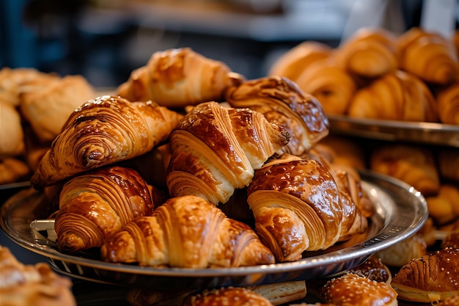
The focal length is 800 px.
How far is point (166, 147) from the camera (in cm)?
76.5
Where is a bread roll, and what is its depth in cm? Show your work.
Location: (54, 105)
Opposite edges: (30, 123), (86, 81)
Apparent size = √((86 − 30)² + (123 − 81)²) = 70 px
Real size ≈ 7.8 cm
Depth = focal length × real size / apparent size = 800 × 7.8 / 70 = 89.1 cm
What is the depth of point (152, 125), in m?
0.75
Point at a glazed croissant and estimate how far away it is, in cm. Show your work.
Location: (187, 238)
Opposite edges: (109, 238), (259, 239)
Apparent size = √((259 − 109)² + (239 − 238)²) = 150 px
Real size ≈ 12.1 cm
Depth = focal length × real size / apparent size = 800 × 12.1 / 150 = 64.5 cm
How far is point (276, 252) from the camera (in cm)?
66.3
